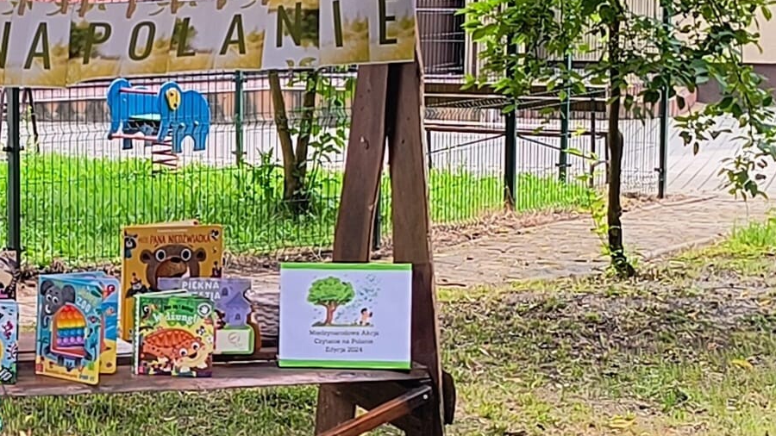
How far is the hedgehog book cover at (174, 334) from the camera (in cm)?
483.6
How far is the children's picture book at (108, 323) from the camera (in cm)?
478.9
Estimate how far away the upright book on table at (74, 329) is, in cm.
473.4
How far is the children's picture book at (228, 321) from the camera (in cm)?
497.3
